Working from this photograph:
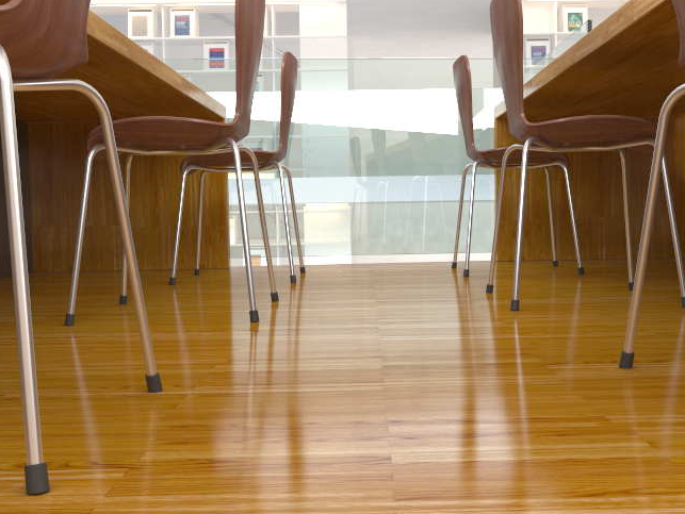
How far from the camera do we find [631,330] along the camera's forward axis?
1.23 meters

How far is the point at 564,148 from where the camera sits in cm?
212

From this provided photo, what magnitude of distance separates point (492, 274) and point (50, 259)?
1907 millimetres

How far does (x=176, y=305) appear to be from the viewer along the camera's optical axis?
7.23 feet

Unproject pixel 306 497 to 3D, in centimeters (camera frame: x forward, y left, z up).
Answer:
(72, 3, -18)

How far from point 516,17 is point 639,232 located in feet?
6.35

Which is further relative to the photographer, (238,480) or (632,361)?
(632,361)

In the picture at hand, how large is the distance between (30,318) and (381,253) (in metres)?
2.98

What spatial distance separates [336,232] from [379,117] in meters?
0.48

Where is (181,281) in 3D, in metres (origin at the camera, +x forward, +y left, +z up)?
(2.97, 0.50, -0.08)

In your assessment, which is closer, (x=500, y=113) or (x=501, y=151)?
(x=501, y=151)

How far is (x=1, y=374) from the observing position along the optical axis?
1317mm

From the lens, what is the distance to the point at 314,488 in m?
0.74

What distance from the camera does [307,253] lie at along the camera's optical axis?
3.70 metres

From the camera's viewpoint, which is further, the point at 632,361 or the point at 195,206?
the point at 195,206

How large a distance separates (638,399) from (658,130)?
35 cm

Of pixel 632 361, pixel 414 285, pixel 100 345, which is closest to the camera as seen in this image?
pixel 632 361

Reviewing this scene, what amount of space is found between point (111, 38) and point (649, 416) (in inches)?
56.3

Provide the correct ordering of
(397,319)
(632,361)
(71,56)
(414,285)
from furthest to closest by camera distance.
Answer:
(414,285)
(397,319)
(632,361)
(71,56)

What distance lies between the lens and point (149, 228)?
3.56m

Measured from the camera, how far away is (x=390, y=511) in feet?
2.23

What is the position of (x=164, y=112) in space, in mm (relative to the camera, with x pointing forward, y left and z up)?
(3257, 606, 494)

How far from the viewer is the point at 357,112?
368 cm
